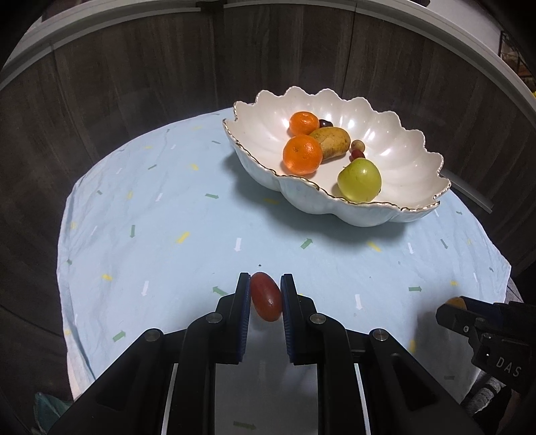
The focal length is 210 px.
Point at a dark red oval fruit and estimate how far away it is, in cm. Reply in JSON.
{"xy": [265, 300], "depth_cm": 10.6}
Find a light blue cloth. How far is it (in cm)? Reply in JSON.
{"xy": [161, 214], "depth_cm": 20.4}
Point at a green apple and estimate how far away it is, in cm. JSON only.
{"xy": [359, 180], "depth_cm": 18.3}
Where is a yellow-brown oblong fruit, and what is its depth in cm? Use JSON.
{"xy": [330, 143], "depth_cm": 23.6}
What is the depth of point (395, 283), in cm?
16.4
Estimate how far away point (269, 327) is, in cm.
14.4
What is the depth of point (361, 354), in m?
0.06
